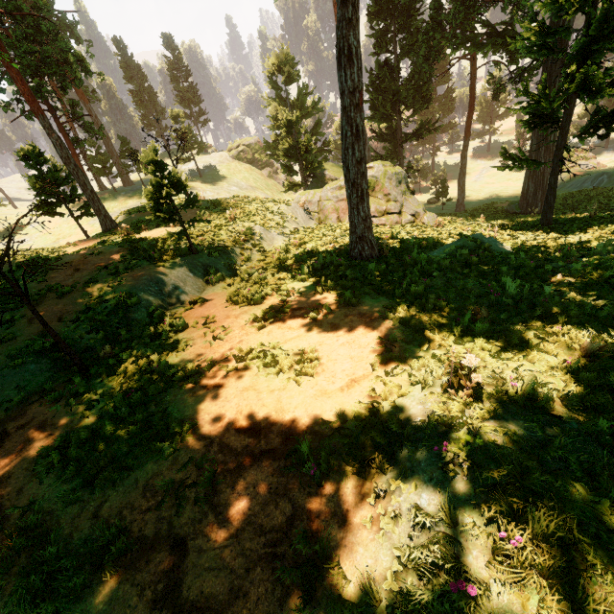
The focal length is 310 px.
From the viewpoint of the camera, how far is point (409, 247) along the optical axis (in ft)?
39.9

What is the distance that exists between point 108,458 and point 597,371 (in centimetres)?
736

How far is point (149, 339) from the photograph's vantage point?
25.9 ft

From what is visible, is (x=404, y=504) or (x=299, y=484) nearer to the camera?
(x=404, y=504)

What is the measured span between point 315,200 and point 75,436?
2003 centimetres

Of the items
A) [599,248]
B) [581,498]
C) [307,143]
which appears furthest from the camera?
[307,143]

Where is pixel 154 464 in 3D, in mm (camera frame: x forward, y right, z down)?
(4695, -2326, 2414)

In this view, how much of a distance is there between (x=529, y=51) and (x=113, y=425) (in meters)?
20.2

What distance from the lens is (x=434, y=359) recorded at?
16.8 feet

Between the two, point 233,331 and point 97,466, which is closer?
point 97,466

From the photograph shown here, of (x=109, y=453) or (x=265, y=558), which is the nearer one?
(x=265, y=558)

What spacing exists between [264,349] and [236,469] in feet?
9.31

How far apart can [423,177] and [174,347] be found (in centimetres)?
5678

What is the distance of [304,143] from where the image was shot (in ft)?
89.1

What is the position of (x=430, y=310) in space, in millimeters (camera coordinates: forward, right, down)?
(6742, 2707, 74)

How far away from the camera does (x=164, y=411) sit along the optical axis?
18.6 feet

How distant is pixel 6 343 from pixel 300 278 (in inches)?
311

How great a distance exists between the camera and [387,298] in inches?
305

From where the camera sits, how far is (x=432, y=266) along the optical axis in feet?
28.5

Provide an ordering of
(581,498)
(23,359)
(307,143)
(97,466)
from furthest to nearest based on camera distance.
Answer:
1. (307,143)
2. (23,359)
3. (97,466)
4. (581,498)

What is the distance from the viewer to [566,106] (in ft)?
40.1

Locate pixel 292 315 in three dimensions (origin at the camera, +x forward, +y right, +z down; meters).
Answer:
(8.09, -0.39, 0.21)

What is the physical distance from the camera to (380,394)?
4926mm
